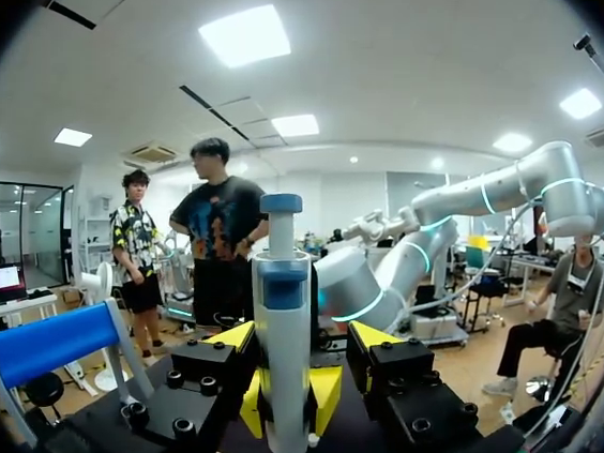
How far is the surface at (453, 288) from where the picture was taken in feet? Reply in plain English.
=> Somewhere near 7.7 feet.
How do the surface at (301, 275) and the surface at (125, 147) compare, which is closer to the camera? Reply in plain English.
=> The surface at (301, 275) is closer.
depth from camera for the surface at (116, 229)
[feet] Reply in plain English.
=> Depth: 4.2 feet.
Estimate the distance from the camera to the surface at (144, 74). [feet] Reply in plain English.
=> About 4.5 feet from the camera.
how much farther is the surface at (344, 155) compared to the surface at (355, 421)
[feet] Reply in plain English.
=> Something like 12.6 feet.
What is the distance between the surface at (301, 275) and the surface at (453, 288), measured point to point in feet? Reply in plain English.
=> My estimate is 10.1 feet.
